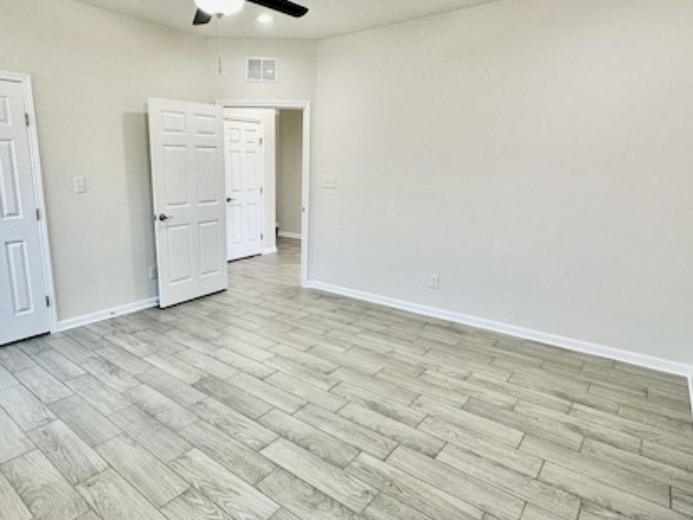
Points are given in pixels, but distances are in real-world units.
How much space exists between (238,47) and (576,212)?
3.53m

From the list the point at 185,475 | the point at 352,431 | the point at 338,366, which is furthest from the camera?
the point at 338,366

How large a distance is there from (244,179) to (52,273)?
3.34 meters

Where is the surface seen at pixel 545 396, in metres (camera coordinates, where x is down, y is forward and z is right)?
(0.87, 2.92, 1.23)

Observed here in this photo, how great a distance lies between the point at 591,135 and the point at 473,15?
1.35 meters

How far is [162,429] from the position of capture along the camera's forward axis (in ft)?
7.28

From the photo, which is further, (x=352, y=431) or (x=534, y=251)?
(x=534, y=251)

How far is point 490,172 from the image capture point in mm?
3779

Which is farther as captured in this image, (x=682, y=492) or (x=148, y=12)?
(x=148, y=12)

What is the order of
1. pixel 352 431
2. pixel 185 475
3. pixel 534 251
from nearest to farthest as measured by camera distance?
pixel 185 475
pixel 352 431
pixel 534 251

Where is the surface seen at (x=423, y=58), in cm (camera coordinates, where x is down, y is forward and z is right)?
(-182, 391, 64)

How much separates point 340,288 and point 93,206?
8.87 ft

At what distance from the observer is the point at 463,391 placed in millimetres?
2903

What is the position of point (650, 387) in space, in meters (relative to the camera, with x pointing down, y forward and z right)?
(0.84, 3.14, 1.96)

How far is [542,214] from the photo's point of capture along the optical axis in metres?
3.63

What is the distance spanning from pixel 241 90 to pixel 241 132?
1.67 metres

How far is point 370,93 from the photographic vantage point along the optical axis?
4.23m

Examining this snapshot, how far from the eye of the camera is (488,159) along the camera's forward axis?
12.4ft

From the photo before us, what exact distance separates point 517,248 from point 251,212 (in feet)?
13.0

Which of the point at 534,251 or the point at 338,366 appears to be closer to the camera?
the point at 338,366

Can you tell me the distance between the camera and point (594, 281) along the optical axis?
11.6ft

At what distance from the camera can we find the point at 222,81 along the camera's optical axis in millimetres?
4359

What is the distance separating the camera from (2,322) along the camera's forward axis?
297 cm
